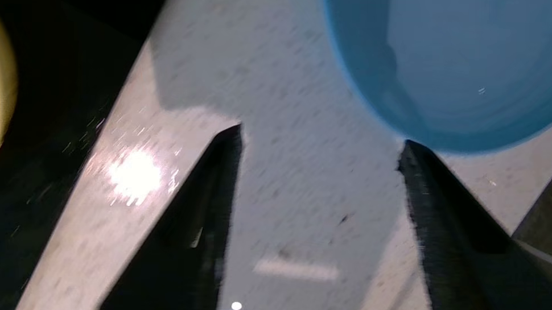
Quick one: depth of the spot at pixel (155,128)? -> 192 mm.
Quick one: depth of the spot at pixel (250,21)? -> 189 mm.
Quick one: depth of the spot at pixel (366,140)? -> 226 mm.
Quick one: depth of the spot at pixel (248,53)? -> 193 mm.
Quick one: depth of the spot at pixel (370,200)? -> 240 mm.
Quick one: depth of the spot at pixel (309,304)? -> 254 mm.
